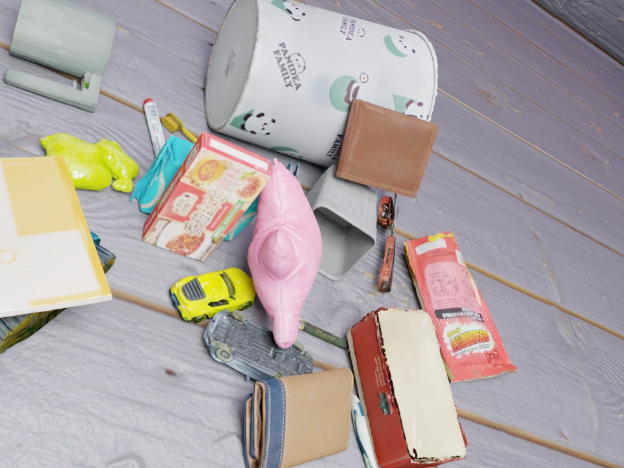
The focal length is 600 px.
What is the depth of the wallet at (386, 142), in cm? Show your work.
Edge pixels: (343, 135), (428, 161)
Actual size ≈ 11.2 cm
Size in pixels = √((428 - 343)² + (161 - 135)²) = 89 px
Distance = focal length × actual size / size in pixels = 600 × 11.2 / 89 = 75.5 cm
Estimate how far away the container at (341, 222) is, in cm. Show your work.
Edge pixels: (333, 165), (350, 270)
Actual size ≈ 13.8 cm
Size in pixels = √((350 - 333)² + (270 - 165)²) = 106 px
Distance = focal length × actual size / size in pixels = 600 × 13.8 / 106 = 78.1 cm
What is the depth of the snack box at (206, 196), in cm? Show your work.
Edge pixels: (239, 146), (171, 251)
Actual size ≈ 12.8 cm
Size in pixels = √((239 - 171)² + (251 - 146)²) = 125 px
Distance = focal length × actual size / size in pixels = 600 × 12.8 / 125 = 61.4 cm
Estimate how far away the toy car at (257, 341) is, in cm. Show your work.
Edge pixels: (210, 321), (311, 373)
Actual size ≈ 11.5 cm
Size in pixels = √((311 - 210)² + (373 - 321)²) = 114 px
Distance = focal length × actual size / size in pixels = 600 × 11.5 / 114 = 60.5 cm
